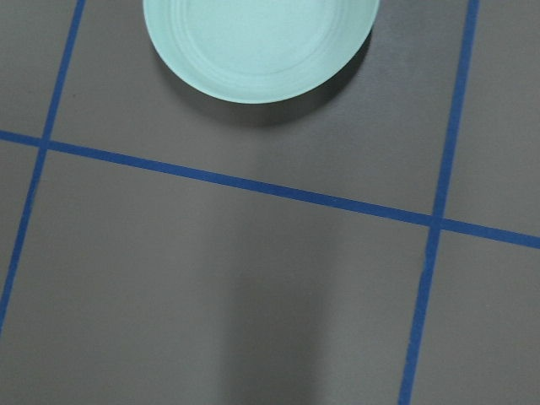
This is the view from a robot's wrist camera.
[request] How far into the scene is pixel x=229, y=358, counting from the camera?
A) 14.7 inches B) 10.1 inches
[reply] A)
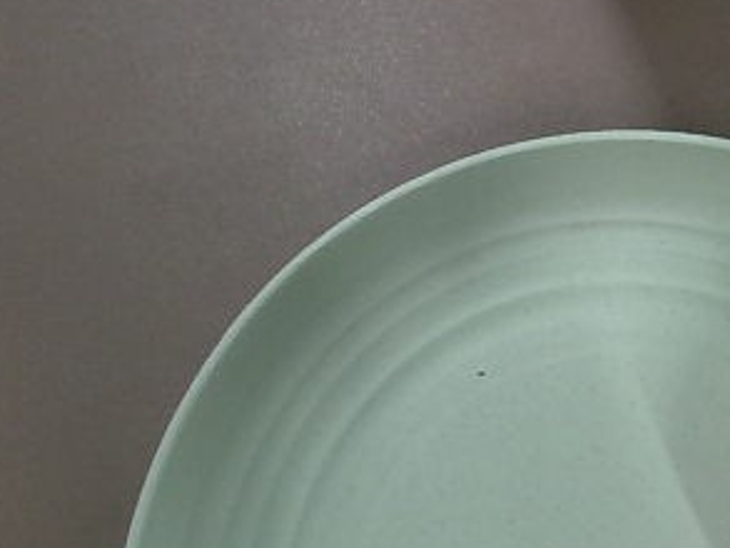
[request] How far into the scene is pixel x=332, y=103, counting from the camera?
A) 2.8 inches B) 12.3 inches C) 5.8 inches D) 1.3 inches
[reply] B)
